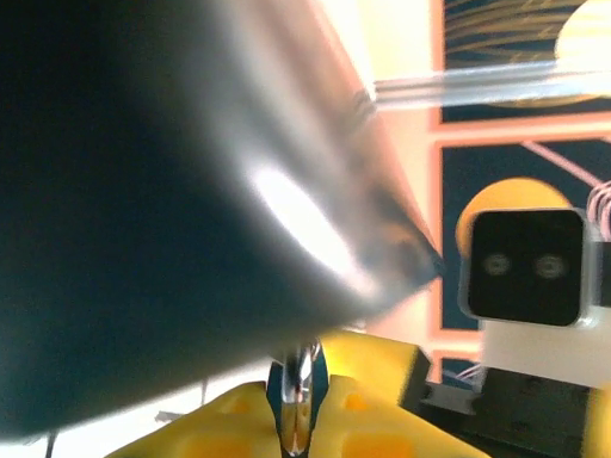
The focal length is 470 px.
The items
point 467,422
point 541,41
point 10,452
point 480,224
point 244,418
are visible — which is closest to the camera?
point 244,418

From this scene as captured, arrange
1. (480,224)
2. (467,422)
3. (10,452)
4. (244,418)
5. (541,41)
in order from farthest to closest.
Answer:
(541,41)
(480,224)
(467,422)
(10,452)
(244,418)

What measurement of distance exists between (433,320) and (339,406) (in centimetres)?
69.7

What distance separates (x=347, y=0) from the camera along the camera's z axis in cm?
57.6

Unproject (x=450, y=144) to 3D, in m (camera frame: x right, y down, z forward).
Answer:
(0.247, -0.143, 0.814)

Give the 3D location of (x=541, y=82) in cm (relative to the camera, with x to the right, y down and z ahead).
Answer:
(38.5, -23.9, 78.3)

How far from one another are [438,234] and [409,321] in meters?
0.149

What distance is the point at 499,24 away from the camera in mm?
692

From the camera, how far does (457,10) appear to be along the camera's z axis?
0.666m

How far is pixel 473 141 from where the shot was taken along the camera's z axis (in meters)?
0.805

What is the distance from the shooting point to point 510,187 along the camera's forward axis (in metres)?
0.768

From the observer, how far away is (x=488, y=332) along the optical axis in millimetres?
169

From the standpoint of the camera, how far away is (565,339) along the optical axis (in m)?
0.156

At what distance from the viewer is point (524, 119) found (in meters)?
0.790

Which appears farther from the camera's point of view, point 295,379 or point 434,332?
point 434,332

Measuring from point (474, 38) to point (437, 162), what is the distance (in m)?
0.199

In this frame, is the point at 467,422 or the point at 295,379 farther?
the point at 467,422

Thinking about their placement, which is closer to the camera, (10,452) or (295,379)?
(295,379)

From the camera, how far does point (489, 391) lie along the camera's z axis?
15.9cm

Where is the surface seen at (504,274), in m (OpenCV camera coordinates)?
(0.071, 0.017, 0.172)

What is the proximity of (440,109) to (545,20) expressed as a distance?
206mm

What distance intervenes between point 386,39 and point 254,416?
2.449 ft

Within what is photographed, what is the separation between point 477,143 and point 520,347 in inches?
27.53
